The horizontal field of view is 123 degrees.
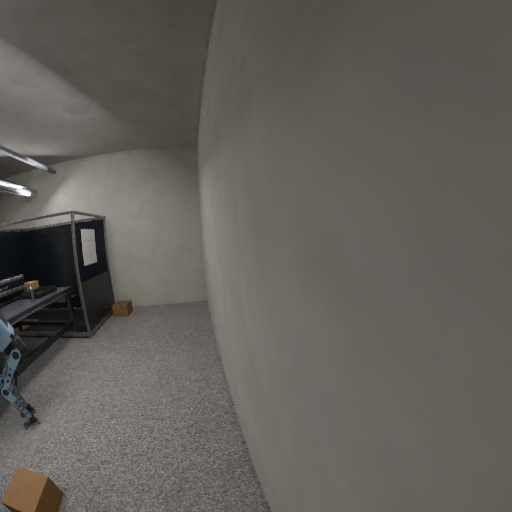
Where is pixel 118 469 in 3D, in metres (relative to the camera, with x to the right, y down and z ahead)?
(-0.997, 1.548, 1.026)

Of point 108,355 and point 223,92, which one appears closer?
point 223,92

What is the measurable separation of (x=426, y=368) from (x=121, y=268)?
5782 mm

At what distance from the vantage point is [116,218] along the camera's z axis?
188.56 inches

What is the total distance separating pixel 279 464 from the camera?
0.584 metres

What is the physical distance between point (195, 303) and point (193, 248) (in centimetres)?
126.1

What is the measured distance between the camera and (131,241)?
493.6 cm

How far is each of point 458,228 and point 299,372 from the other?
0.377m

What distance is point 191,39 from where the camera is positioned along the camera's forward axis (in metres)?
1.718

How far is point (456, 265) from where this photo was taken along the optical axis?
12.2 cm

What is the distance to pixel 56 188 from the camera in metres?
4.261

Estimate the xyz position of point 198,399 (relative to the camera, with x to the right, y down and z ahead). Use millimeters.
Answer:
(-565, 1411, 2012)

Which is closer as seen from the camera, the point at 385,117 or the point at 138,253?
the point at 385,117

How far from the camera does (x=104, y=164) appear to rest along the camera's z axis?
14.971ft

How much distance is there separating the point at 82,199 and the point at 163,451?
5.456 meters

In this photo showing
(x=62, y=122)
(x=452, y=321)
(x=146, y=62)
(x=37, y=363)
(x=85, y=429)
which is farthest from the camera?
(x=62, y=122)

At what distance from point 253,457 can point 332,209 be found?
163.7 cm

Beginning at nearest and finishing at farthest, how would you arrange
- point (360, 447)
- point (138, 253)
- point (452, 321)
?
point (452, 321) < point (360, 447) < point (138, 253)

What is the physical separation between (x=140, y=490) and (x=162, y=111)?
4.674m

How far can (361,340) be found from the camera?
0.232 meters

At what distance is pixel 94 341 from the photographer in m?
3.138

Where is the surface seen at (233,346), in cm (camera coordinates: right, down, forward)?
(-13.6, 54.6, 136.8)

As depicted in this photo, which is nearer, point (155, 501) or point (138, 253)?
point (155, 501)
